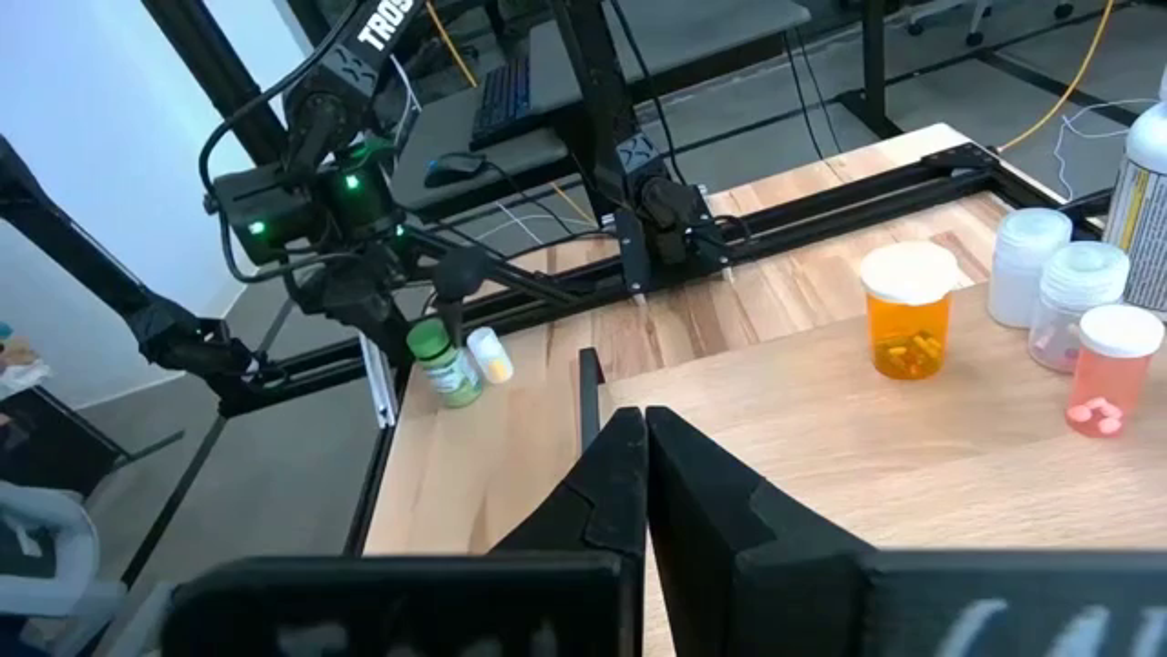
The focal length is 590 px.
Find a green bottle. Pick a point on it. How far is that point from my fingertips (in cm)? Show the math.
Where the fingertips would meet: pixel (652, 429), depth ≈ 10.9 cm
Green bottle: pixel (456, 380), depth ≈ 63.0 cm
Forward = object depth − fingertip depth = 63.0 − 10.9 = 52.1 cm
Right of the fingertips ≈ -15.8 cm
Down from the fingertips ≈ 3.7 cm
Straight-line distance = √(forward² + right² + down²) = √(52.1² + (-15.8)² + 3.7²) = 54.6 cm
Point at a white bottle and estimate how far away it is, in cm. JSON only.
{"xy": [1136, 221], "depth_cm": 28.6}
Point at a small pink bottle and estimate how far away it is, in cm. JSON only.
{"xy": [1120, 329], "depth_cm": 24.2}
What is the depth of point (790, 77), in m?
3.13
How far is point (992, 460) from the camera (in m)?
0.28
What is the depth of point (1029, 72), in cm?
243.0
